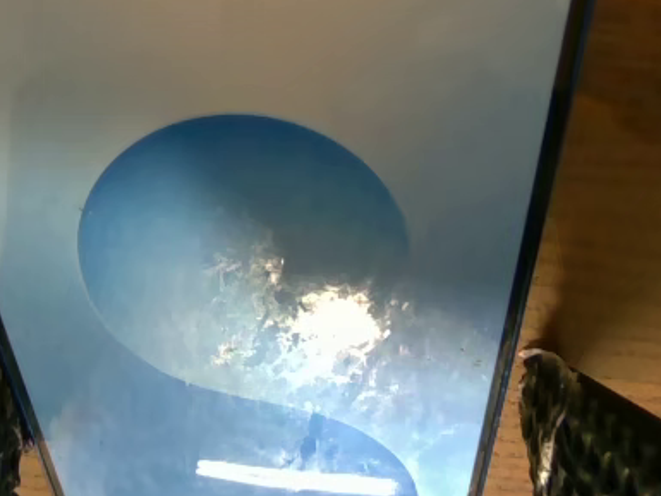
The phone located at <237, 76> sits 56 millimeters from the gripper's fingertips.
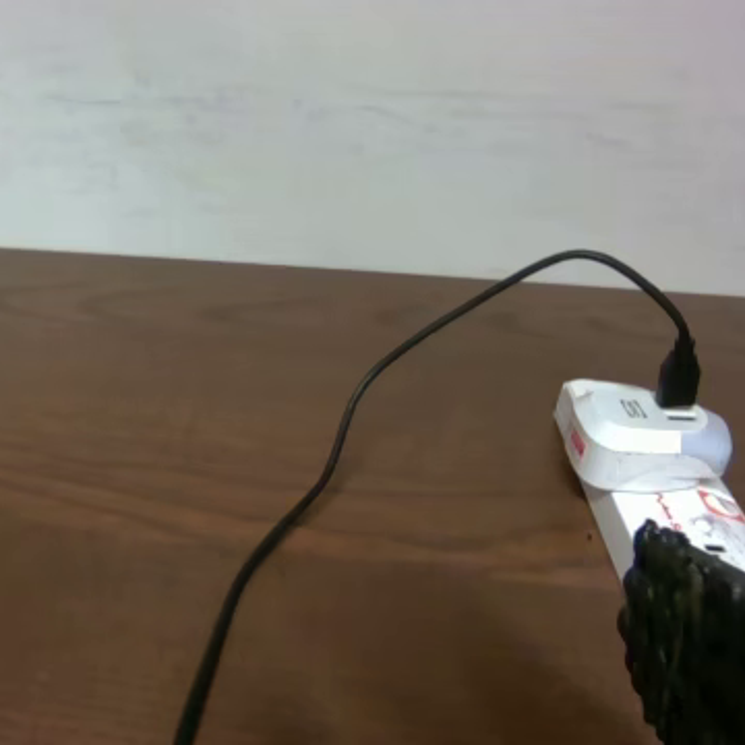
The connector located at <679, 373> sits 296 millimeters from the gripper's fingertips.
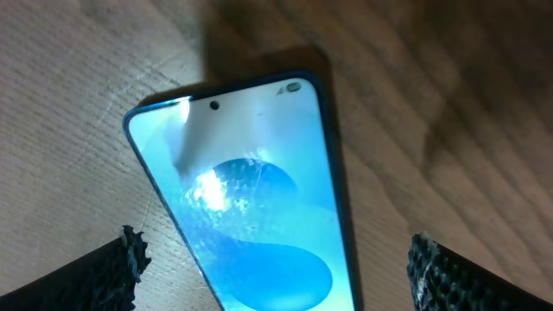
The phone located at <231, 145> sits 43 millimeters from the gripper's fingertips.
